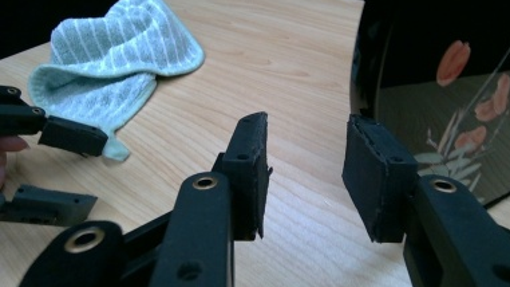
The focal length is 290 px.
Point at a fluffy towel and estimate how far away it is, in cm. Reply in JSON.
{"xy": [129, 46], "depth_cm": 29.4}
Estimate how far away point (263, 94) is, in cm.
28.5
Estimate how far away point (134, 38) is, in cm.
30.1
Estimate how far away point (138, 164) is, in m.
0.223
